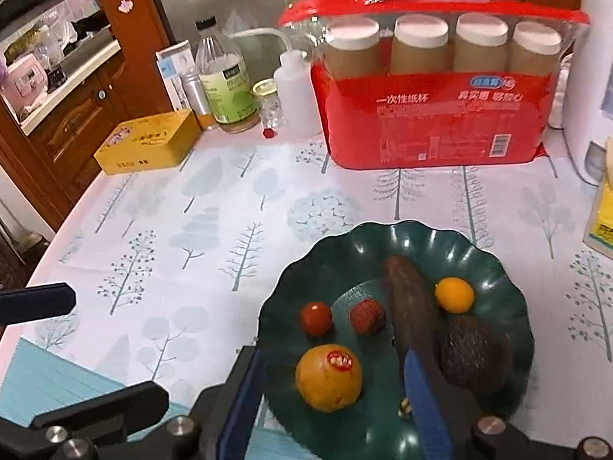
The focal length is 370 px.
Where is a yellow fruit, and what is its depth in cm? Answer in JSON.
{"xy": [327, 370], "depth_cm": 26.1}
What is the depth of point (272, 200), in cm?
45.5
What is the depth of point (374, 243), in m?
0.371
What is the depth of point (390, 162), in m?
0.446
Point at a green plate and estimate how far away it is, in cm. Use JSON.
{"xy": [367, 438], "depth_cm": 26.8}
